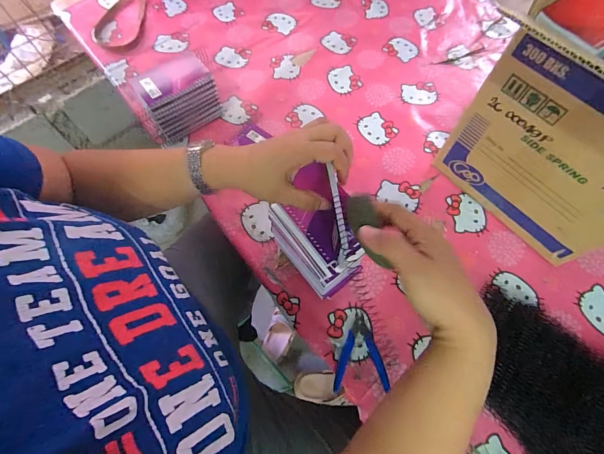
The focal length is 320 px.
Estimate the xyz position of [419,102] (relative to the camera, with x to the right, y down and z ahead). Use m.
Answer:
(0.261, -0.275, 0.705)

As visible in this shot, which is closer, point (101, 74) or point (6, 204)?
point (6, 204)

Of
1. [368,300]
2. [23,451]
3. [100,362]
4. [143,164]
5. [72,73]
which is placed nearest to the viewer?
[23,451]

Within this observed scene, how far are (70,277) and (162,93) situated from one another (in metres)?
0.459

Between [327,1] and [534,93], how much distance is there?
645mm

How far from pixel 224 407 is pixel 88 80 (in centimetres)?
115.9

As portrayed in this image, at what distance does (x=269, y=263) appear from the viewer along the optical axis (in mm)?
553

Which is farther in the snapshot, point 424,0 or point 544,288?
point 424,0

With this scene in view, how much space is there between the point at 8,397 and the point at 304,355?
1.029 meters

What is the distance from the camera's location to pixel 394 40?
0.775 meters

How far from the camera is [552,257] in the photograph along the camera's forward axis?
535 mm

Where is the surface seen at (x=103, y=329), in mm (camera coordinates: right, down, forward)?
(-142, 73, 227)

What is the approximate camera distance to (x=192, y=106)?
2.045 feet

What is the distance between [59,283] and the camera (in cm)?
22.0

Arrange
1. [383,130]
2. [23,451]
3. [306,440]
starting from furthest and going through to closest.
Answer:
[383,130], [306,440], [23,451]

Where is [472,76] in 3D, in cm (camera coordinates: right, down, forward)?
(39.3, -34.7, 73.1)

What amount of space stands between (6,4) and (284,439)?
1.152m

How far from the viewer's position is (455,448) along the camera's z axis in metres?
0.233

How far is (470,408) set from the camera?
0.236m

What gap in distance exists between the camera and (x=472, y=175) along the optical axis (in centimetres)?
56.8

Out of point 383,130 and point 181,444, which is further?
point 383,130

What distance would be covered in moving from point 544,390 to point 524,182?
11.71 inches

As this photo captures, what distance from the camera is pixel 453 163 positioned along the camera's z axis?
587 millimetres
